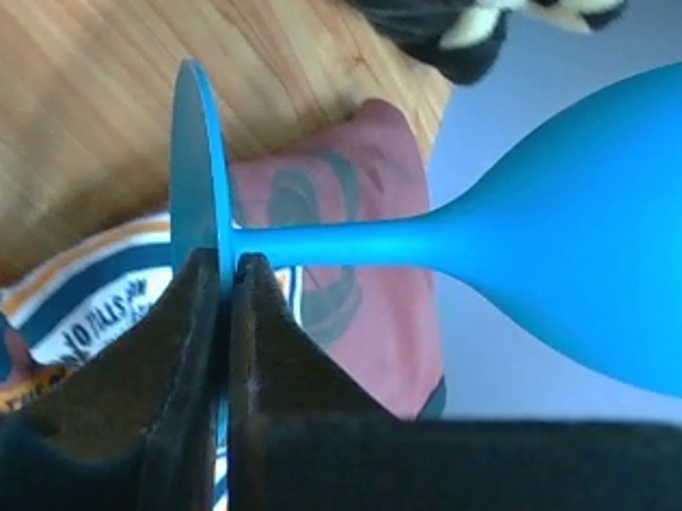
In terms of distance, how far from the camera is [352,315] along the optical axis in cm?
32.5

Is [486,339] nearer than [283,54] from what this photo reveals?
No

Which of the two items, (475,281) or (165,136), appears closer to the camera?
(475,281)

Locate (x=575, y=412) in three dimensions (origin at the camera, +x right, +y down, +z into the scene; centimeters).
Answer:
(11.3, 7.5, 43.1)

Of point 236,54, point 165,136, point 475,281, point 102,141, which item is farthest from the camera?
point 236,54

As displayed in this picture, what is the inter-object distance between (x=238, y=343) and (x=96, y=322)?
0.396 ft

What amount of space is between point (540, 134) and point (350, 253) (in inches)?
2.00

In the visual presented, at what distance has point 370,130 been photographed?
0.342 metres

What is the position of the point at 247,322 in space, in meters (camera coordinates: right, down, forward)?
(-0.012, 0.008, 0.107)

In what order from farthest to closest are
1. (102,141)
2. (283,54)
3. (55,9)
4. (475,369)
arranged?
1. (475,369)
2. (283,54)
3. (102,141)
4. (55,9)

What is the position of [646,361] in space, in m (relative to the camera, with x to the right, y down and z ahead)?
(0.062, 0.021, 0.180)

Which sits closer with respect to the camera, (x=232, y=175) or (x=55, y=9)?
(x=55, y=9)

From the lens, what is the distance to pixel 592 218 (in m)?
0.171

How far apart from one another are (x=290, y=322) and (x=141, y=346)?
0.066ft

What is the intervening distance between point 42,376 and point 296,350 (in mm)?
140

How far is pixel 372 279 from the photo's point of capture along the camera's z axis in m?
0.337

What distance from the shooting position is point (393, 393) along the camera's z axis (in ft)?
1.203

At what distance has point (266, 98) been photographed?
317 millimetres

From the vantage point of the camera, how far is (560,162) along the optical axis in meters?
0.176

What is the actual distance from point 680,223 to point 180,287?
0.326 ft

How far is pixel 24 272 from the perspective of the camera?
0.736 ft

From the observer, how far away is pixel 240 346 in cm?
10.0
